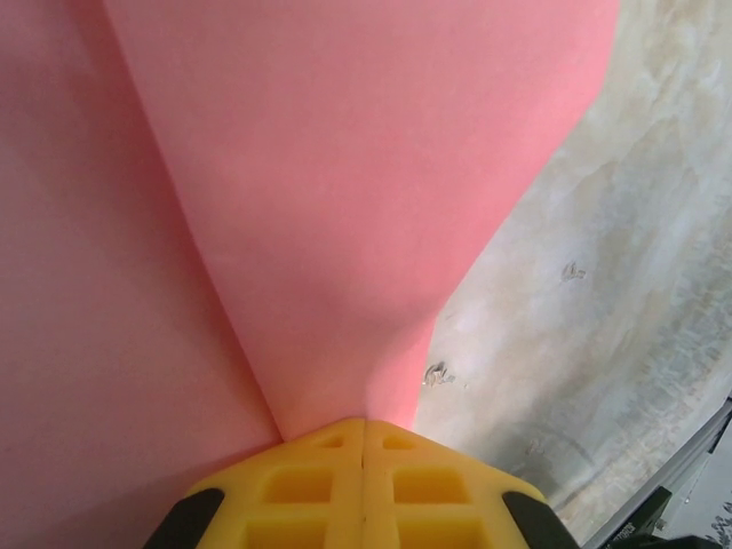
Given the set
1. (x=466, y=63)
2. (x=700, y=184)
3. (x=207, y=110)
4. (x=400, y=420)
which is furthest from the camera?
(x=700, y=184)

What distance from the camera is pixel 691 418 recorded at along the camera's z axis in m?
0.37

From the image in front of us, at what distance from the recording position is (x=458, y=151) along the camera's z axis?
0.259 feet

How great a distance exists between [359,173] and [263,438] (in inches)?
1.90

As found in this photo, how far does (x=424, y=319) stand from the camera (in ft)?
0.30

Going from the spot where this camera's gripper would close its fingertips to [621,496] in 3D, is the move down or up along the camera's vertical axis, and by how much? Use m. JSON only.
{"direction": "down", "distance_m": 0.119}

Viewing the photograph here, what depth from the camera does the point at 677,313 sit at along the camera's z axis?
214mm

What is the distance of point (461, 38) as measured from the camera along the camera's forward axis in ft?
0.23

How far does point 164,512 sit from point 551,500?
0.19 metres

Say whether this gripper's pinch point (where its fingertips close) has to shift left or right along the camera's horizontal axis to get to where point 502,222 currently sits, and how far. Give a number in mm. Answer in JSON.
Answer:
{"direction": "right", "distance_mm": 30}

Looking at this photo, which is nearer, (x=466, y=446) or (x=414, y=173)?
(x=414, y=173)

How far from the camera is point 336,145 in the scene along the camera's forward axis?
0.06m

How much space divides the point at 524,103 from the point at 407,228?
0.112 feet

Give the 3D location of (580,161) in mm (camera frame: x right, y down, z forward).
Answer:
(53, -28, 107)

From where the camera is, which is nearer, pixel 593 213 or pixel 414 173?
pixel 414 173

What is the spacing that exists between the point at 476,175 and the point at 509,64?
0.02m

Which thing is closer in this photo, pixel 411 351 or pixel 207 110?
pixel 207 110

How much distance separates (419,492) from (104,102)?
6.9cm

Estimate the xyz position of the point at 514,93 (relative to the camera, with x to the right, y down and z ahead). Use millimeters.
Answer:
(29, -34, 82)

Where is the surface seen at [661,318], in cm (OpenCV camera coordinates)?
(13.7, 1.8, 20.1)

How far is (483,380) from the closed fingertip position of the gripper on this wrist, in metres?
0.04

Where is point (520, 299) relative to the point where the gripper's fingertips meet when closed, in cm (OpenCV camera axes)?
(4.1, -2.9, 2.1)

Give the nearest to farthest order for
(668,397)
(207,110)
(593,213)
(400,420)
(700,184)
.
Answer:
(207,110)
(400,420)
(593,213)
(700,184)
(668,397)

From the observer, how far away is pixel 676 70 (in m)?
0.12

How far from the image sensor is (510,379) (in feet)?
0.42

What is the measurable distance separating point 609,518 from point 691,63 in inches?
12.25

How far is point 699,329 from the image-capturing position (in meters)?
0.26
